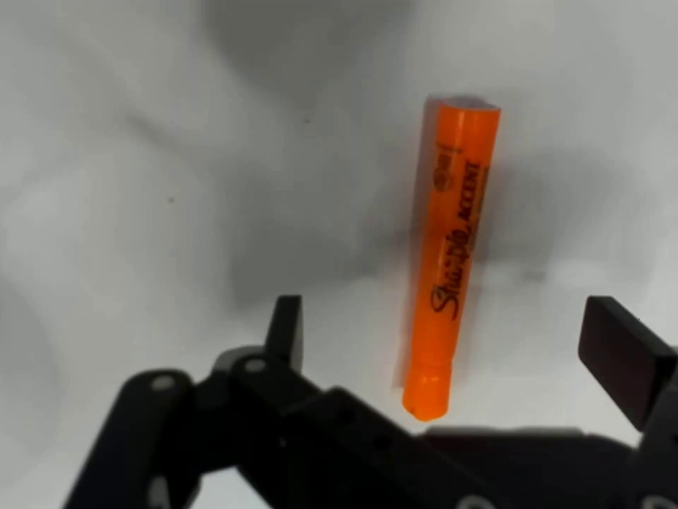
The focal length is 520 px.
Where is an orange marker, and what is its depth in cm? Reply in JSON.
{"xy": [469, 117], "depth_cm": 14.8}
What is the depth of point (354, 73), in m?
0.157
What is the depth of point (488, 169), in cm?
15.7
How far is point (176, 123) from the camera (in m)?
0.161
